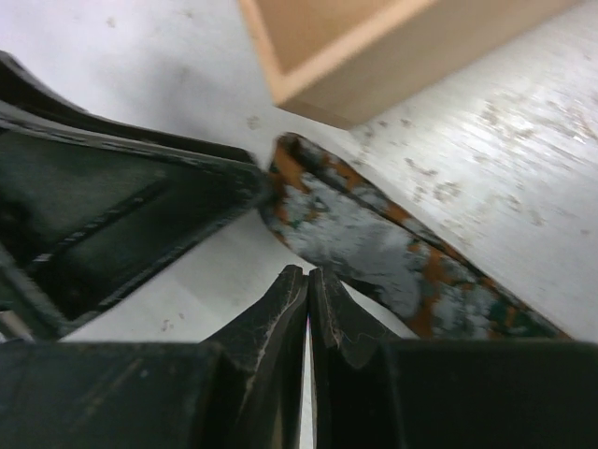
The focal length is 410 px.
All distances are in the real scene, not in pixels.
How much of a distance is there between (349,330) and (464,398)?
5.6cm

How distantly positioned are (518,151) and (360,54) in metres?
0.068

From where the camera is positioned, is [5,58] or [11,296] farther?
[5,58]

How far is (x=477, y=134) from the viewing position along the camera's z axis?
0.145 metres

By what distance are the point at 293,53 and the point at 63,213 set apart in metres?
0.092

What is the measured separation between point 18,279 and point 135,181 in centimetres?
4.4

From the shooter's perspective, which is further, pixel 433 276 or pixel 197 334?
pixel 197 334

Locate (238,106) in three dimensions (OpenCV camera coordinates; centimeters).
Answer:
(-3.0, -6.0, 20.6)

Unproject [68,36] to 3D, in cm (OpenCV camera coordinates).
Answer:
(-16.1, -13.2, 28.7)

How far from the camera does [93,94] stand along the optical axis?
0.274 m

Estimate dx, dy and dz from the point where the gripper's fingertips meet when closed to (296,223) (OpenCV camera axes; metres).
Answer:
(-0.004, -0.019, 0.022)

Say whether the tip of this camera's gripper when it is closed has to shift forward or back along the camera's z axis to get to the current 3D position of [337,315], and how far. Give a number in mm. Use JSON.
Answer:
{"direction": "back", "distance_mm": 55}

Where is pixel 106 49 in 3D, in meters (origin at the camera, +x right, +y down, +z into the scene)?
(-0.124, -0.113, 0.264)

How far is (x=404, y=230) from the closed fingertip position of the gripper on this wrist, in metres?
0.042

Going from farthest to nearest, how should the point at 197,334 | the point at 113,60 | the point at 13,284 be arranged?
1. the point at 113,60
2. the point at 197,334
3. the point at 13,284

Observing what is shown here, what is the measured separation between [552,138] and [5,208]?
0.177 m

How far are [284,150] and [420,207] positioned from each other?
0.198 feet

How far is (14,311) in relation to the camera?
126 mm

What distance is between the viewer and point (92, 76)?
0.896 feet

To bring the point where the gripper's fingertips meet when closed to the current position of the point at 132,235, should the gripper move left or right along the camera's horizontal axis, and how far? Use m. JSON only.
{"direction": "left", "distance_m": 0.059}

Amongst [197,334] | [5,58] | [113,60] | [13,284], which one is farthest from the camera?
[113,60]

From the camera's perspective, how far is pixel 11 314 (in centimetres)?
12.6

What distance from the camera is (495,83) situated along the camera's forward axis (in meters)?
0.141

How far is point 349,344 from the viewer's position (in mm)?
76

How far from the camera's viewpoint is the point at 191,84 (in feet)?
0.734

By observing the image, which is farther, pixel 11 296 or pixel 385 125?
pixel 385 125

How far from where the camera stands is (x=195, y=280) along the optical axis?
229 millimetres
